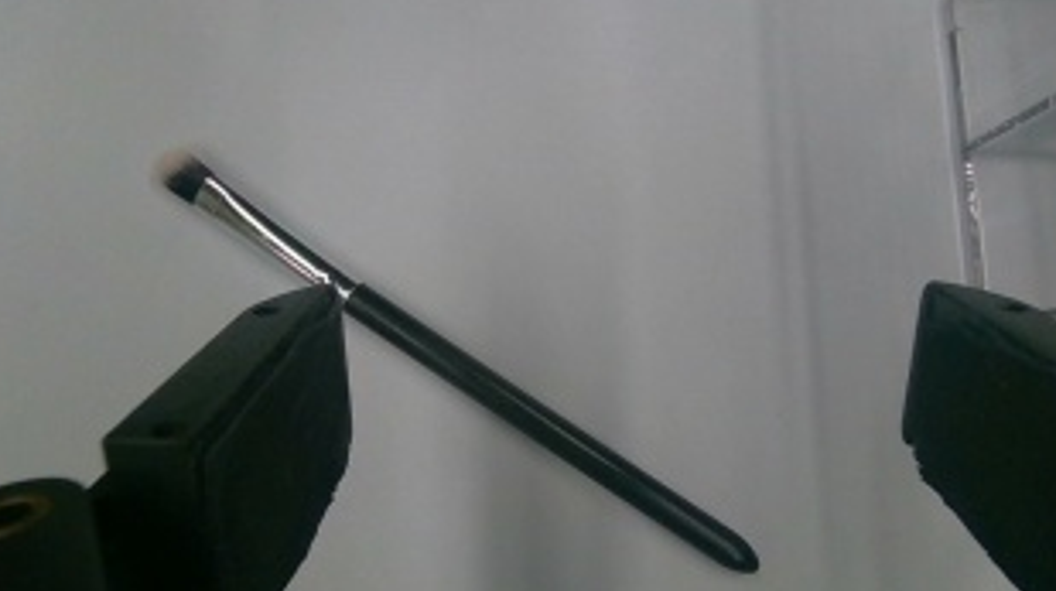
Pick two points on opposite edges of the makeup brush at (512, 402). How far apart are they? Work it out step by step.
True span ≈ 15.5 cm
Edge pixels: (171, 167), (753, 569)
Apparent span = sqrt((753 - 171)^2 + (569 - 167)^2) = 707 px
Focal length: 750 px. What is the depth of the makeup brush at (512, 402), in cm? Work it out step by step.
Distance from the camera = focal length * true span / apparent span = 750 * 15.5 / 707 = 16.4 cm
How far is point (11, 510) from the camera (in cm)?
6.1
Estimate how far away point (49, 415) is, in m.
0.157
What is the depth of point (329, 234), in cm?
16.6
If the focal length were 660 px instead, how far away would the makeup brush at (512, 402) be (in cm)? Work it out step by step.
Distance from the camera = focal length * true span / apparent span = 660 * 15.5 / 707 = 14.5 cm
